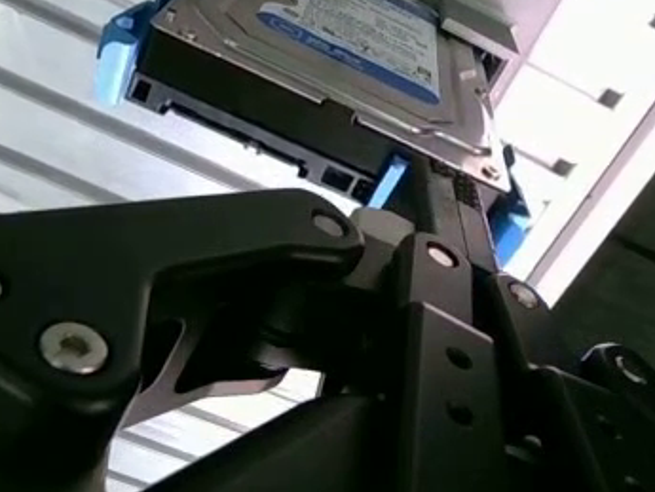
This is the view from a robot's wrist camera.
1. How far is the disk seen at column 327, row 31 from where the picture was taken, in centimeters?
22.9 cm
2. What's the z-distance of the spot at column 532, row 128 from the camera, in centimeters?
34.8 cm
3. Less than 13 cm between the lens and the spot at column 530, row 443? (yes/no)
yes
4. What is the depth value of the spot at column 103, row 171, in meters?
0.383 m
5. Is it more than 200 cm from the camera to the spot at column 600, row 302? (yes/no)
no
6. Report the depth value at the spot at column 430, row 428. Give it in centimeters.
8.0 cm
